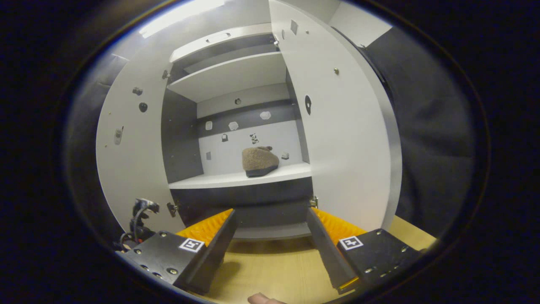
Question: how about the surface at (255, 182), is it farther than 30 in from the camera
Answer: no

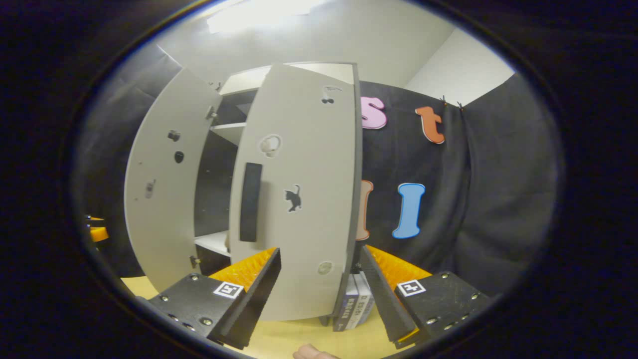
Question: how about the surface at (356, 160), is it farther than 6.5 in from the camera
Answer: yes

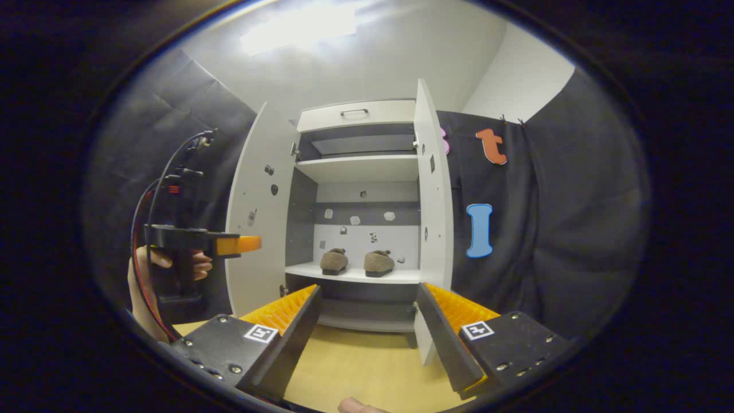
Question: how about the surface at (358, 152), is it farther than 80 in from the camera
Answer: no

